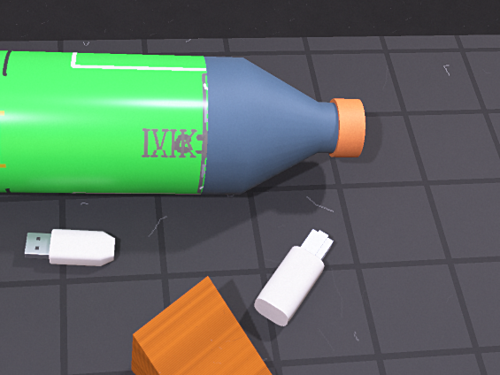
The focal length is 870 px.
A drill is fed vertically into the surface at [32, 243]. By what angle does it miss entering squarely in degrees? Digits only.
0
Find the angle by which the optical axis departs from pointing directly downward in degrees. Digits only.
35
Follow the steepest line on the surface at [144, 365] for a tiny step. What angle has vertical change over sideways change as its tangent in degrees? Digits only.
90
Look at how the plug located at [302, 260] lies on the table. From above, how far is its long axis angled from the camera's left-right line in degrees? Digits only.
58
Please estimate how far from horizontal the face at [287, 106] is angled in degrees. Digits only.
31
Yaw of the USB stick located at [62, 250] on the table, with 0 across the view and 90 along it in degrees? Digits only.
1
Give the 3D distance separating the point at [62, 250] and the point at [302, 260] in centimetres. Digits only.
12
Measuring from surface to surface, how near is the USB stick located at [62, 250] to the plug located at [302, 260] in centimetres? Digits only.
7
